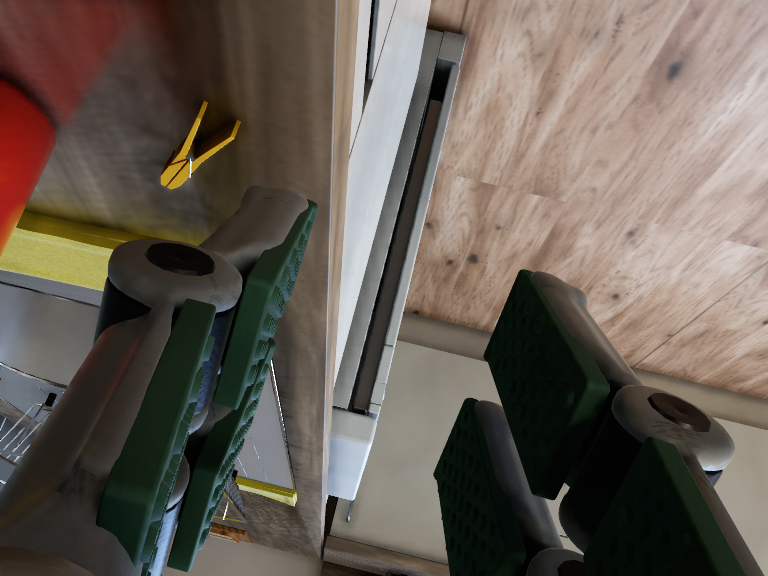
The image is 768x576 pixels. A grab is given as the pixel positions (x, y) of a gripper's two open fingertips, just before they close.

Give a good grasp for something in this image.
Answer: [[160, 129], [229, 164]]

